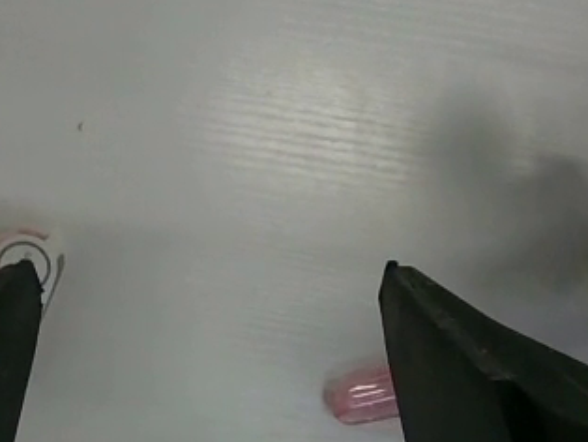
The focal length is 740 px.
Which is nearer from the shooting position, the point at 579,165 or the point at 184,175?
the point at 184,175

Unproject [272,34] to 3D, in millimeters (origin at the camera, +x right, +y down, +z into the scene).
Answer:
(-10, -81, 316)

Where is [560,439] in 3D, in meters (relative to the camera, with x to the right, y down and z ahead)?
(0.025, 0.020, 0.071)

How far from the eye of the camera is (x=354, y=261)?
0.334 m

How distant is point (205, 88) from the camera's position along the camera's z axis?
311mm

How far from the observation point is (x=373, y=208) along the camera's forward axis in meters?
0.334

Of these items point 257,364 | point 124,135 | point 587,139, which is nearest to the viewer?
point 124,135

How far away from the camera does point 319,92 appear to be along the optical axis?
32.3cm

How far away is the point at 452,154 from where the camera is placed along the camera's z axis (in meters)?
0.340

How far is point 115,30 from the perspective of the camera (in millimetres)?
300

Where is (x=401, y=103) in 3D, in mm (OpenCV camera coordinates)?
(48, -53, 332)

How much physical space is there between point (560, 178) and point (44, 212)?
0.776ft

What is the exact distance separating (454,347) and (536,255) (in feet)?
0.881

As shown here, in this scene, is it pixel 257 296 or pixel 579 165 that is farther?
pixel 579 165

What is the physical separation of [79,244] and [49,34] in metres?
0.088

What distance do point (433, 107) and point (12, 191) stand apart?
188 mm

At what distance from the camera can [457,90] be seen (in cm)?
33.8

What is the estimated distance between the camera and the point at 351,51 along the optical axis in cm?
32.5

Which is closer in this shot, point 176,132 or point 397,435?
point 176,132

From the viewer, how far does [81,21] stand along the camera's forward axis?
0.297 m

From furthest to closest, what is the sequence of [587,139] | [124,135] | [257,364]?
[587,139]
[257,364]
[124,135]

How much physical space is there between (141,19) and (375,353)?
0.180 meters
